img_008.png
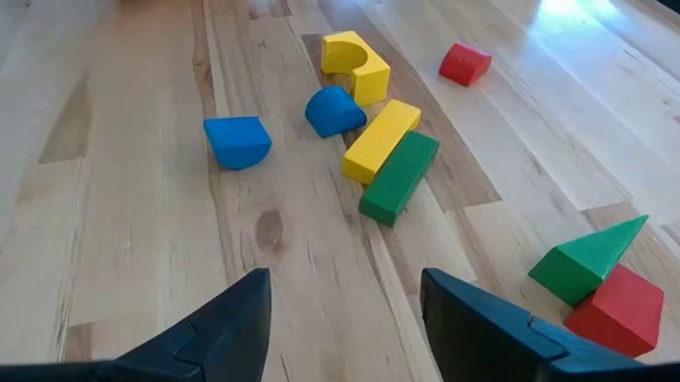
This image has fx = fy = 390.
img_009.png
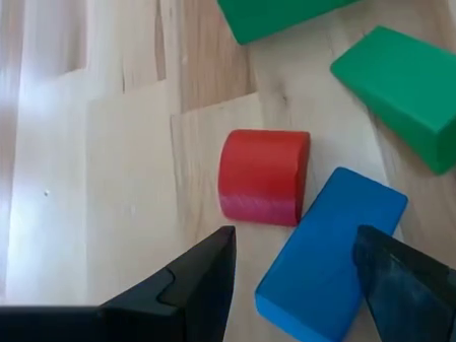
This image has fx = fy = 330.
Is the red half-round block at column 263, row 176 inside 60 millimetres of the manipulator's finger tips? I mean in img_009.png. yes
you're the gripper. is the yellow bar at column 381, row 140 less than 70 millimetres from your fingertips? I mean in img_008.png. no
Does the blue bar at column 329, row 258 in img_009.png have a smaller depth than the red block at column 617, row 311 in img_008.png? yes
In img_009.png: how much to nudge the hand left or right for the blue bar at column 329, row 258 10 millimetres to the right
